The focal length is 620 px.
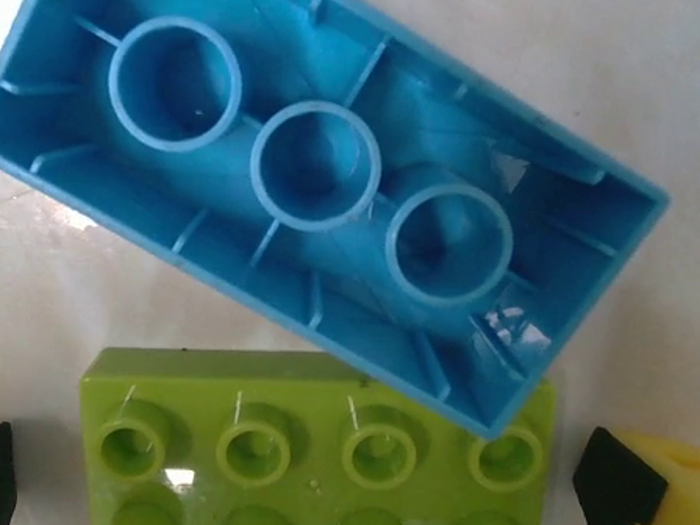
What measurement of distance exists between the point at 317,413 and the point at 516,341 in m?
0.028

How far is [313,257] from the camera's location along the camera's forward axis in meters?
0.081

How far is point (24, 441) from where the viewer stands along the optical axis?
0.303 feet

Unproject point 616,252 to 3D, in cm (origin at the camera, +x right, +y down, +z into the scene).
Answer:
(2.7, -0.1, 6.5)

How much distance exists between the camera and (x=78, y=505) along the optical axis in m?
0.096

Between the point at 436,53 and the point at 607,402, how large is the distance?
62mm

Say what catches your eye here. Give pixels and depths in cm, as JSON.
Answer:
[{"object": "studs-up lime green lego", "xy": [308, 496], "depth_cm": 8.7}, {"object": "upside-down blue lego", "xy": [308, 177], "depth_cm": 7.7}]

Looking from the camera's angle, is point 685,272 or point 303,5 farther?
point 685,272

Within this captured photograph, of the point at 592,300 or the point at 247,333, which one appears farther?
the point at 247,333

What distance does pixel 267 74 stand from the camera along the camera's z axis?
2.92 inches

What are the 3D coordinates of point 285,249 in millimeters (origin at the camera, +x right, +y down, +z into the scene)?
(-9, -2, 80)

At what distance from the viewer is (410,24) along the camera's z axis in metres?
0.080

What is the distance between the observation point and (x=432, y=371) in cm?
7.3

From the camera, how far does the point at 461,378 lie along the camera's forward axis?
0.254ft

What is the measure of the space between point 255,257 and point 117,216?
17 mm

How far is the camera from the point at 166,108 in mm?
74

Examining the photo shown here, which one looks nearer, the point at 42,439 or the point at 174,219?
the point at 174,219
